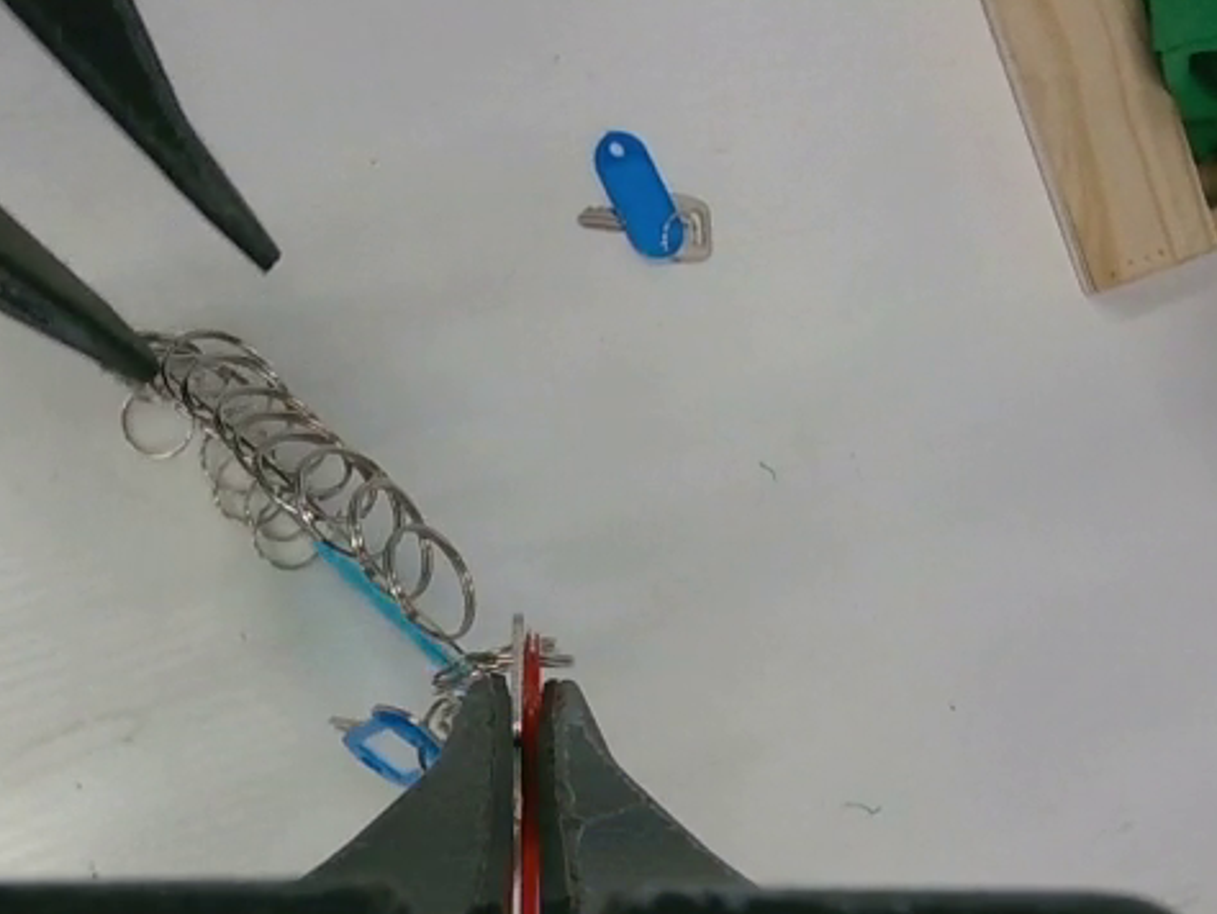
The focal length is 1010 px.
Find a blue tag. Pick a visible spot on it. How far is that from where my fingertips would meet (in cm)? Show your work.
Where the fingertips would meet: at (531, 699), depth ≈ 14.9 cm
Blue tag: at (632, 183), depth ≈ 35.9 cm
Forward = object depth − fingertip depth = 35.9 − 14.9 = 21.0 cm
Right of the fingertips ≈ 3.4 cm
Down from the fingertips ≈ -16.1 cm
Distance = √(forward² + right² + down²) = √(21.0² + 3.4² + (-16.1)²) = 26.7 cm
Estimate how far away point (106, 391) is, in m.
0.300
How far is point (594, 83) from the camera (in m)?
0.360
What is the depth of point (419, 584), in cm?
33.1
